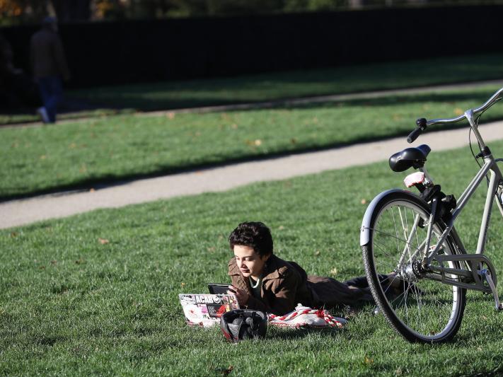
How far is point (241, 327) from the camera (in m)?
10.141
